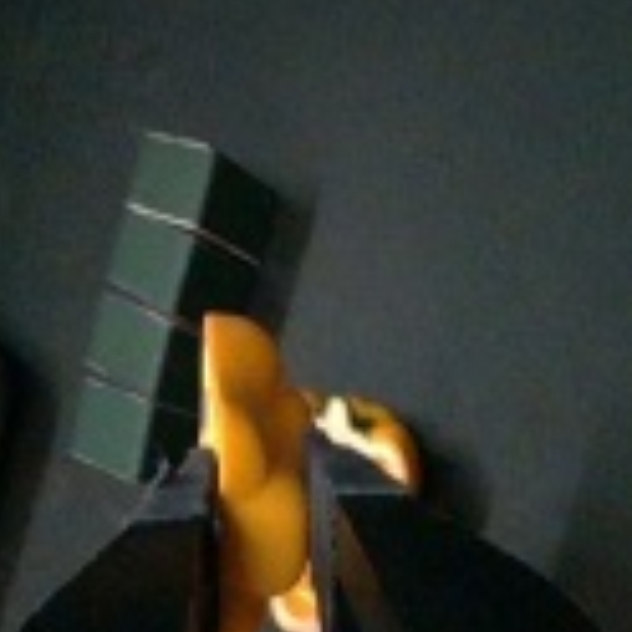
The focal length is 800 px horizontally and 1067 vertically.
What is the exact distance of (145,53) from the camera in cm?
35.4

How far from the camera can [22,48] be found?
1.354ft

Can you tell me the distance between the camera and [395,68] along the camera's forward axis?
0.901ft

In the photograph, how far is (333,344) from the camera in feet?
0.880

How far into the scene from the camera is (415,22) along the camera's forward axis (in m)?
0.273

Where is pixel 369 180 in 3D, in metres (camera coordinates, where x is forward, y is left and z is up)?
(0.272, -0.017, 0.033)

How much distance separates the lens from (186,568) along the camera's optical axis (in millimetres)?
99

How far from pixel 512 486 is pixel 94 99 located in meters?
0.239

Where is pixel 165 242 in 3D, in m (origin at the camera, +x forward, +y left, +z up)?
(0.271, 0.051, 0.019)

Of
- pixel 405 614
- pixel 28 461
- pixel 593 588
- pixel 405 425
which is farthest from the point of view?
pixel 28 461

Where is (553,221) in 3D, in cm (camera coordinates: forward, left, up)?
(23.4, -6.5, 1.9)

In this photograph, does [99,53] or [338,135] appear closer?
[338,135]

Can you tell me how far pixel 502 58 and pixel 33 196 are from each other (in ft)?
0.769

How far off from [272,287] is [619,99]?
118 millimetres

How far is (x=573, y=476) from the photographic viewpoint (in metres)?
0.217

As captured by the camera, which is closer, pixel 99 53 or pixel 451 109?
pixel 451 109

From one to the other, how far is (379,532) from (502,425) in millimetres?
133

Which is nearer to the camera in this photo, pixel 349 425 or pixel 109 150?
pixel 349 425

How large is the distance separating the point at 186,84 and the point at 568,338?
0.592 feet

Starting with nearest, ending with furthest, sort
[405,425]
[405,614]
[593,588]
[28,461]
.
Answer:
[405,614] < [593,588] < [405,425] < [28,461]

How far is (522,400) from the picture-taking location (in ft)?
0.751

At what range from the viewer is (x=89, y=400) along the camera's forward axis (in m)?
0.278

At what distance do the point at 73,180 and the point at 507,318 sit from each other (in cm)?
21.8
